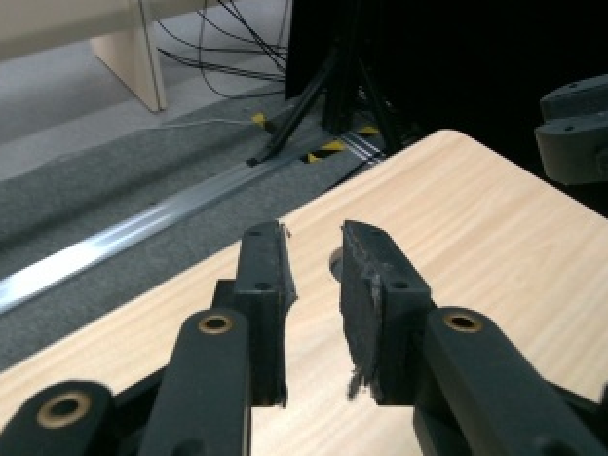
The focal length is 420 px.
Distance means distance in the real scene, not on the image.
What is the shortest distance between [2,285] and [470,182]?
3.508 feet

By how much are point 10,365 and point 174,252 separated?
0.446 meters

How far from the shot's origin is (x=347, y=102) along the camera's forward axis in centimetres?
140.7

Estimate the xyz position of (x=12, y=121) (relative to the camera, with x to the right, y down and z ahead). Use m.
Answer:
(-1.015, -0.371, 1.404)

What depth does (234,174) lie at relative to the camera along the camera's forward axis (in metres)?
1.336

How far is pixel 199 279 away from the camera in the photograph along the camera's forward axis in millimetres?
353

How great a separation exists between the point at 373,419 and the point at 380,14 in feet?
3.918

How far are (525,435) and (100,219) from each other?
1.272m

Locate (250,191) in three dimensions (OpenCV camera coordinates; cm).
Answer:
(-16.7, -11.2, 130.9)

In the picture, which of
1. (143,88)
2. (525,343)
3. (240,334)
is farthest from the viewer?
(143,88)

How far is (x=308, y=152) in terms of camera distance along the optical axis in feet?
4.713

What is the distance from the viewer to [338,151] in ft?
4.815

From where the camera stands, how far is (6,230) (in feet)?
3.620

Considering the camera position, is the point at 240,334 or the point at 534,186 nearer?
the point at 240,334

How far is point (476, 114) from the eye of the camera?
3.728 ft

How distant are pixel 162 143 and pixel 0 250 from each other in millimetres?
583

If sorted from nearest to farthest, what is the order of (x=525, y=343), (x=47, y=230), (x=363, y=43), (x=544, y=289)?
(x=525, y=343) < (x=544, y=289) < (x=47, y=230) < (x=363, y=43)

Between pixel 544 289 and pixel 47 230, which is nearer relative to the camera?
pixel 544 289

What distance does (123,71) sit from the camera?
1551 millimetres

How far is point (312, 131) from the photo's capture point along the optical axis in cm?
151.5

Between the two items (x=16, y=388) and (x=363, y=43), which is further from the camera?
(x=363, y=43)

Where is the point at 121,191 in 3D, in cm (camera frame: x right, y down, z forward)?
(-55.0, -10.9, 124.5)

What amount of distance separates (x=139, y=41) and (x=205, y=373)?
4.960 ft
